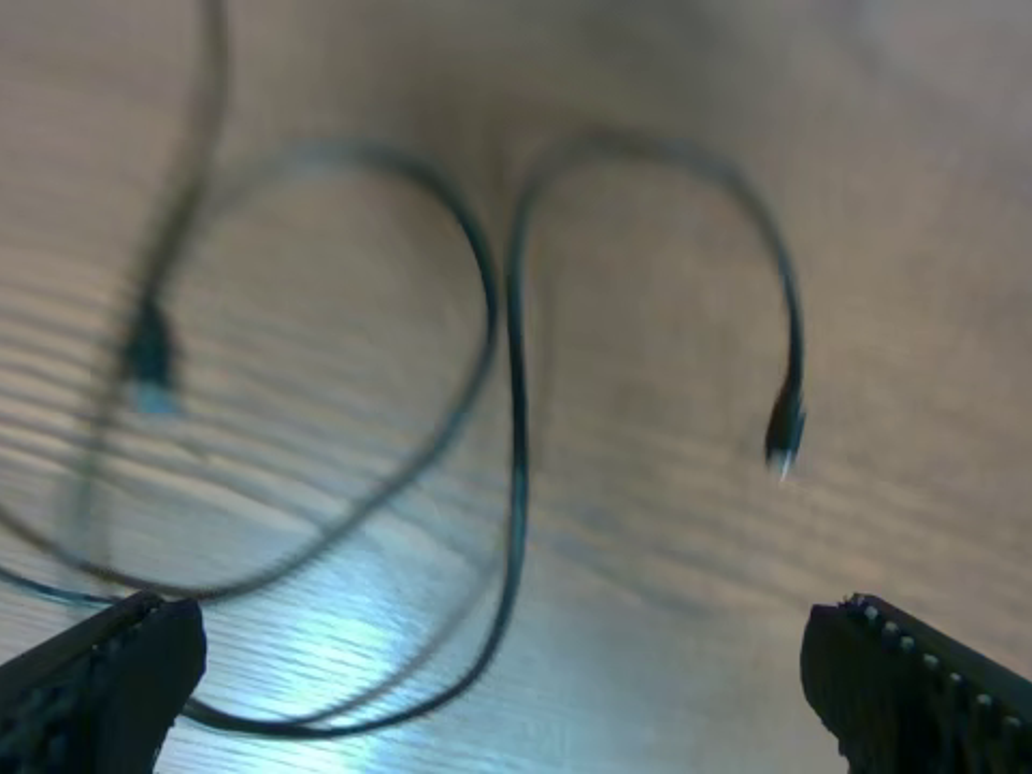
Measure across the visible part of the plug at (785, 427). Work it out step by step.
True size ≈ 3.4 cm
Endpoints: (775, 469), (796, 386)
Apparent size = √((796 - 775)² + (469 - 386)²) = 86 px
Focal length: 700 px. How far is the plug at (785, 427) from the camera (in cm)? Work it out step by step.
Depth = focal length × true size / apparent size = 700 × 3.4 / 86 = 27.7 cm
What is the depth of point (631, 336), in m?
0.27
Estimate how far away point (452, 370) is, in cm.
26.7
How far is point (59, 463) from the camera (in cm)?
25.7
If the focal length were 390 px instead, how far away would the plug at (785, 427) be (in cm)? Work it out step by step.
Depth = focal length × true size / apparent size = 390 × 3.4 / 86 = 15.4 cm
